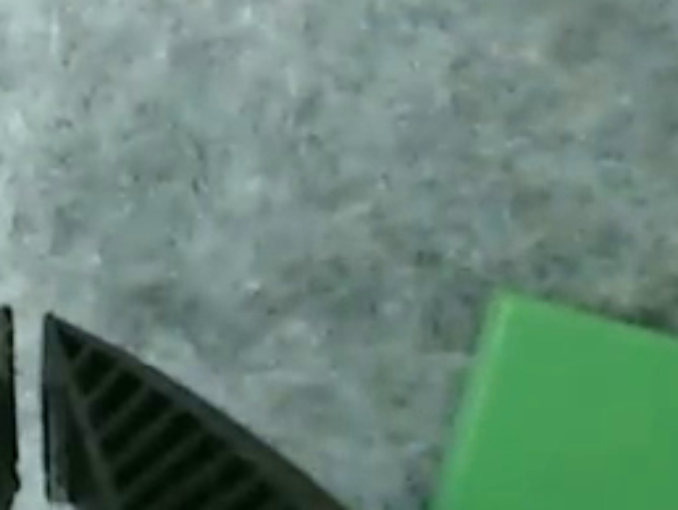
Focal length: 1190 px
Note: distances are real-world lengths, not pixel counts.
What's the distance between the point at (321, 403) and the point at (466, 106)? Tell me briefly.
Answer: The distance is about 4.0 centimeters.
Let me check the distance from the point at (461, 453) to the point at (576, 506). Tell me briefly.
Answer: Looks like 1.3 centimeters.
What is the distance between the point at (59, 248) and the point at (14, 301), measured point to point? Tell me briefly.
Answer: Looks like 0.9 centimeters.
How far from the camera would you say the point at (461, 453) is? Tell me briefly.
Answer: I'd estimate 14.1 centimeters.
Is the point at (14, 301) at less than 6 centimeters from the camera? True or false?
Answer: False.
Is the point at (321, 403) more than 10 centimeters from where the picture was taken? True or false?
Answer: True.
